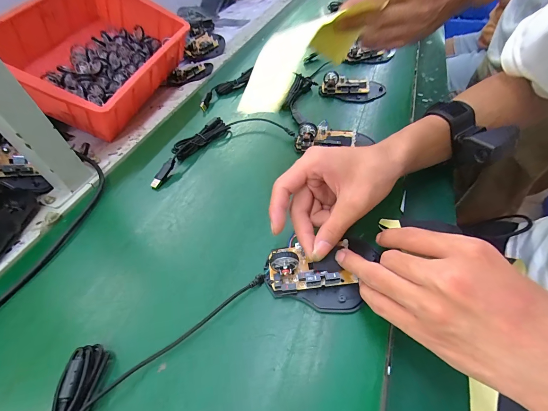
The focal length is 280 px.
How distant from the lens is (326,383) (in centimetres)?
21.2

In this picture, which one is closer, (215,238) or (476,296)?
(476,296)

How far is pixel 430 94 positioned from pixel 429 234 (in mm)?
357

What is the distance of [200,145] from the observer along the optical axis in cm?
40.9

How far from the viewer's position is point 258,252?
43.9 cm

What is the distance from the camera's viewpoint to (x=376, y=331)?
0.227 metres

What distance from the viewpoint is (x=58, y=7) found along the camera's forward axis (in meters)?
0.469

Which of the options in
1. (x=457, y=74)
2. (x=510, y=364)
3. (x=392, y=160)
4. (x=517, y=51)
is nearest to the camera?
(x=510, y=364)

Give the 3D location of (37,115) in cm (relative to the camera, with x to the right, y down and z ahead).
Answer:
(-27.4, -10.4, 32.1)

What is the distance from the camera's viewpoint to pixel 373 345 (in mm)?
222

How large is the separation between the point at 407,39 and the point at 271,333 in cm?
38.3

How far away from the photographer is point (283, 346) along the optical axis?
0.229 meters

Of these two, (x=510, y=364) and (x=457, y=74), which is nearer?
(x=510, y=364)

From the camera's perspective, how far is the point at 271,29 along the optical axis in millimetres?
768

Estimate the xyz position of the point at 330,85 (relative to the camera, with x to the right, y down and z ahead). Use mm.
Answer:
(96, -205, 471)

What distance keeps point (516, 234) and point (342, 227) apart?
344 mm

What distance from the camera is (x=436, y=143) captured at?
0.933 ft

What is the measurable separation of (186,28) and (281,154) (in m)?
0.332

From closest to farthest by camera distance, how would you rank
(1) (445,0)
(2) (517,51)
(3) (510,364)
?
(3) (510,364), (2) (517,51), (1) (445,0)

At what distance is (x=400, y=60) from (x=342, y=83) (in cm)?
13.9

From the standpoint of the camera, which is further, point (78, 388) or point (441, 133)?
point (441, 133)

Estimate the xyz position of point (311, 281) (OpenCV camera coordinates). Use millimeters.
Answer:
(34, 69, 250)

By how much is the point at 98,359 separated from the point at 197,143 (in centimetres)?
28.6
